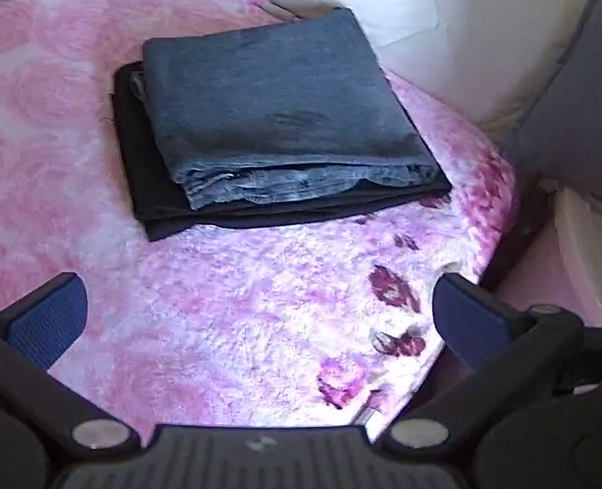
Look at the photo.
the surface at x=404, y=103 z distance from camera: 73.7 cm
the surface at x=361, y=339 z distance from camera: 52.8 cm
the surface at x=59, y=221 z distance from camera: 52.5 cm
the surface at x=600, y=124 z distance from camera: 65.3 cm
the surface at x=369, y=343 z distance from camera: 52.7 cm
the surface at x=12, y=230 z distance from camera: 50.2 cm
